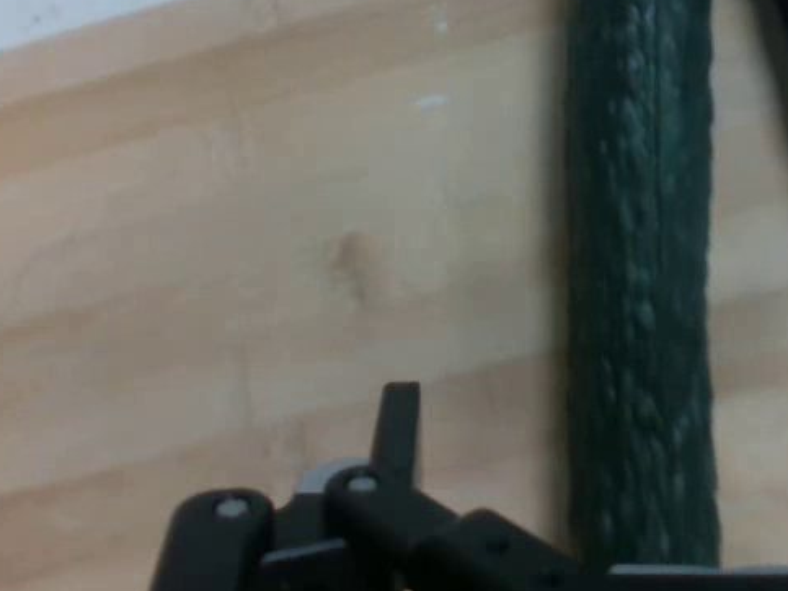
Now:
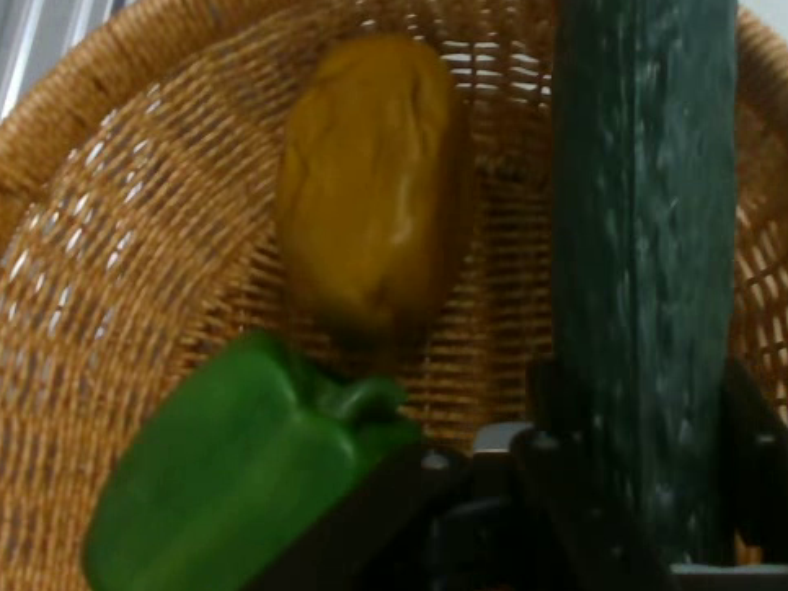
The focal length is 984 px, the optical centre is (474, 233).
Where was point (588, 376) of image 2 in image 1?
moved
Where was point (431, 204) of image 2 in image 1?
out of view
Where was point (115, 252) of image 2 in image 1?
out of view
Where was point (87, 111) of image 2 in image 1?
out of view
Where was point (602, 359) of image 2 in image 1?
moved
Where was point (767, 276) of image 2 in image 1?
out of view
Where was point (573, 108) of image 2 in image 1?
moved
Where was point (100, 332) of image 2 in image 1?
out of view
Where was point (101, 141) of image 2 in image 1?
out of view
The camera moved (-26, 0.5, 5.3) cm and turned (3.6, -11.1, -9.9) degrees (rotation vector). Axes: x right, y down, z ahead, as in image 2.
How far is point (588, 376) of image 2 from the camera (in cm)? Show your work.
Same point in image 1: it moved, so can't triangulate
Depth by eye ~ 15.4 cm
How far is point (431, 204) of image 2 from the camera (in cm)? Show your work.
Same point in image 1: out of view, so can't triangulate
Depth by eye ~ 25.5 cm
